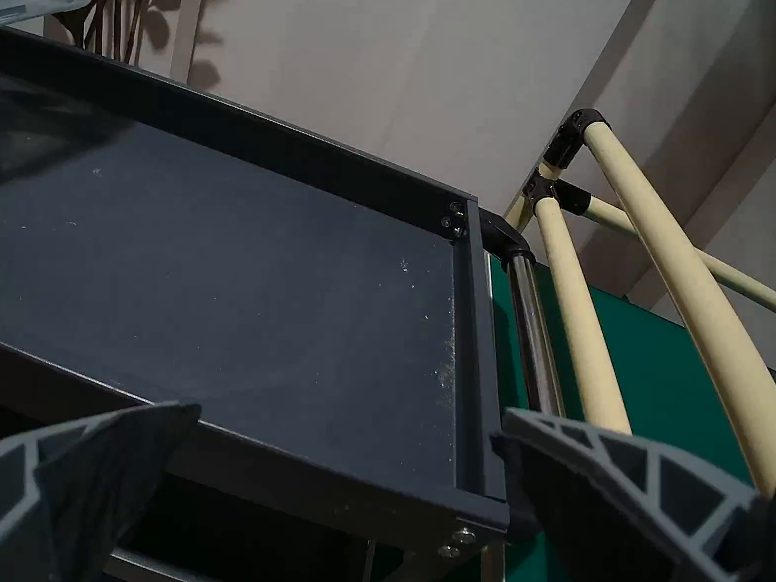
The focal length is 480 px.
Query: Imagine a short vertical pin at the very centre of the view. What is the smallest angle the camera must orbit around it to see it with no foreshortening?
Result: 37°
